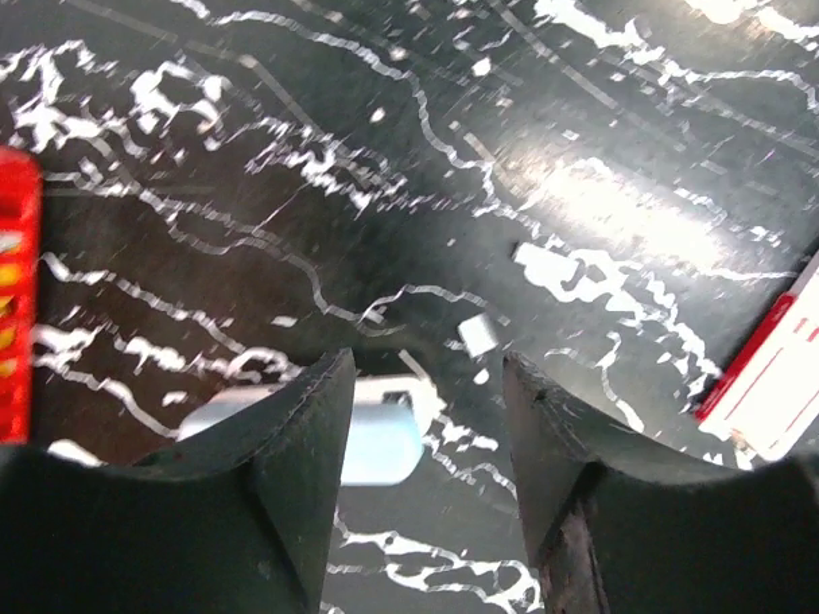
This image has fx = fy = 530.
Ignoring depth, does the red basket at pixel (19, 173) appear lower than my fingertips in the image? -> No
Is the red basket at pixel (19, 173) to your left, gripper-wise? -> Yes
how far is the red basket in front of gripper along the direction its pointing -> 0.098 meters
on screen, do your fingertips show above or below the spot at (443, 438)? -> Above
